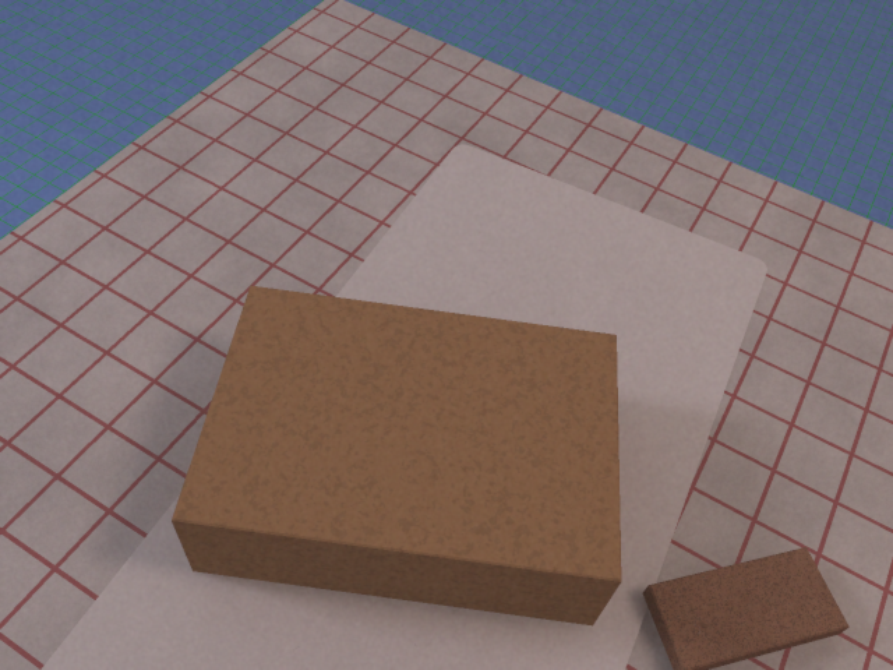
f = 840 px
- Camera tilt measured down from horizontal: 52°
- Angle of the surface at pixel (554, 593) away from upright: 0°
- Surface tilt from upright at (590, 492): 90°
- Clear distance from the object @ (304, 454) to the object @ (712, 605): 0.024 metres
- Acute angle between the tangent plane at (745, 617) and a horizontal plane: 0°
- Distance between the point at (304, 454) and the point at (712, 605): 0.204 metres
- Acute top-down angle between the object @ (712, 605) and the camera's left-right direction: 15°
